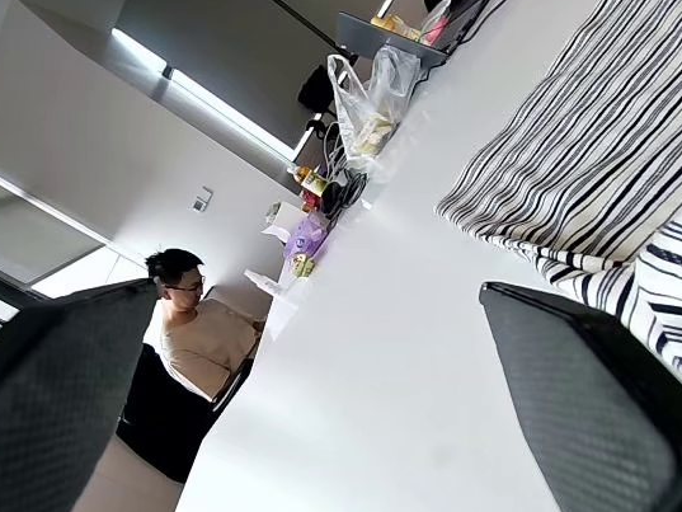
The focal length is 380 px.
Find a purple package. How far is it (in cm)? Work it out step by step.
Location: (307, 236)
Opposite edges: (295, 254), (321, 216)
Apparent size = √((321 - 295)² + (254 - 216)²) = 46 px
Physical size ≈ 11.1 cm
Depth = focal length · physical size / apparent size = 380 · 11.1 / 46 = 91.7 cm
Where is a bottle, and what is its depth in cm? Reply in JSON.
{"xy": [313, 179], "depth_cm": 119.6}
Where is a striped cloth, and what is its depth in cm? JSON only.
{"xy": [598, 179], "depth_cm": 22.1}
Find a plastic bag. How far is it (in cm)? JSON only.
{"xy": [372, 107], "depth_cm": 89.2}
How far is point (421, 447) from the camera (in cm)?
23.0
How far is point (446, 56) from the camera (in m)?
0.802
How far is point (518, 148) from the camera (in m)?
0.330
